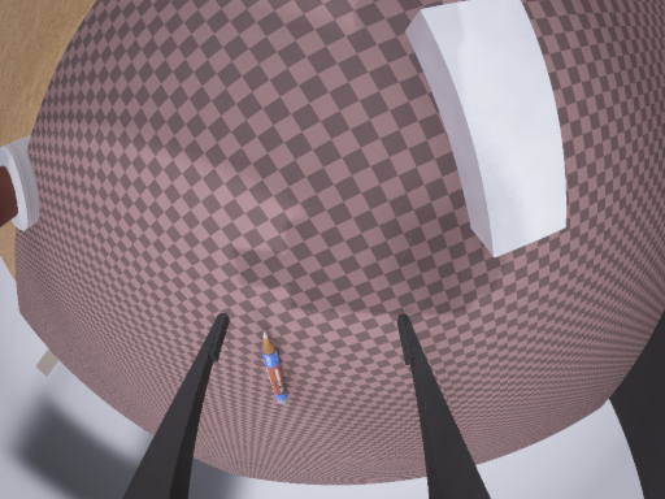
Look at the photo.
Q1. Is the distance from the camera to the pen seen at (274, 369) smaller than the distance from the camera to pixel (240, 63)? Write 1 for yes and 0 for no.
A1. 0

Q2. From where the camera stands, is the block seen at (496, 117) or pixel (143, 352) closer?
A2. the block seen at (496, 117)

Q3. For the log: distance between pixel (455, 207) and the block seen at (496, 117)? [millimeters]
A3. 51 mm

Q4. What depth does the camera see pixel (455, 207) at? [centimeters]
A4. 11.0 cm

